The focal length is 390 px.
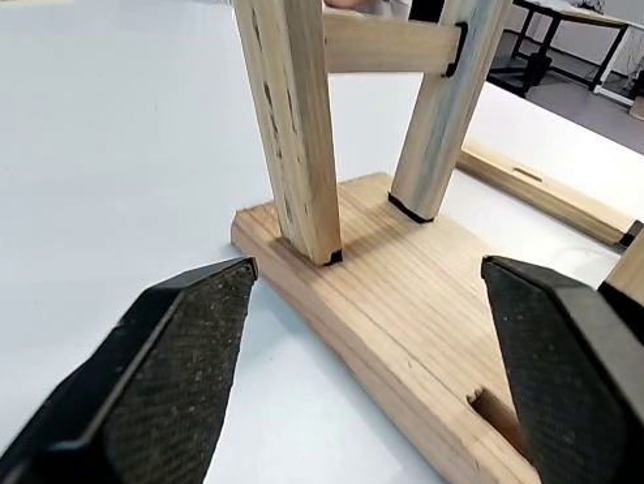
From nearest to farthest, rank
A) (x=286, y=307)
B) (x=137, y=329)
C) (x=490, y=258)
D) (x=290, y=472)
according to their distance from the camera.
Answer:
1. (x=137, y=329)
2. (x=490, y=258)
3. (x=290, y=472)
4. (x=286, y=307)

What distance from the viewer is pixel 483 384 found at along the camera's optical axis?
0.170m

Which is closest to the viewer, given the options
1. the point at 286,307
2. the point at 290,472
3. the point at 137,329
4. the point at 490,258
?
the point at 137,329

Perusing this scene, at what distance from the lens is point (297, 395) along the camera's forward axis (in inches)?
7.52

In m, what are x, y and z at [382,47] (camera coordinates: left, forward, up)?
(-0.029, 0.187, 0.093)

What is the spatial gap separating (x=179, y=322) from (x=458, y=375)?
0.143 m

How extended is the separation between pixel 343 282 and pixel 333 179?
0.185 feet

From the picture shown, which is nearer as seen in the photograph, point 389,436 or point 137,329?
point 137,329

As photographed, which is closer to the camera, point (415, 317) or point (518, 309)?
point (518, 309)

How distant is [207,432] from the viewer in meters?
0.077

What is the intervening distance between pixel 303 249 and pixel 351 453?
0.101 m

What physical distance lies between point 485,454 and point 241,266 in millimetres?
120

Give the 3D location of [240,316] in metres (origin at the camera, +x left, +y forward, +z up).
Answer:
(0.019, 0.095, -0.018)

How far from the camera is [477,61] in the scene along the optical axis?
22.2cm

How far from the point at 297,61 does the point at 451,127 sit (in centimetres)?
12.6

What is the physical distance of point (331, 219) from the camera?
0.205 metres

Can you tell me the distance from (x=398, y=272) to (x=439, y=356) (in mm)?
61

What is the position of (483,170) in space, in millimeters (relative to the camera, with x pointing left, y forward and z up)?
(-166, 394, 74)

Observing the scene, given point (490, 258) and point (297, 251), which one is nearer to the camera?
point (490, 258)

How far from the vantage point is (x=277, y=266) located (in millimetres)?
223

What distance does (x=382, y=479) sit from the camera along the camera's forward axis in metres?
0.166

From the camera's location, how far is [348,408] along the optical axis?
188 millimetres

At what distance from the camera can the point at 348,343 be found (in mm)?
190
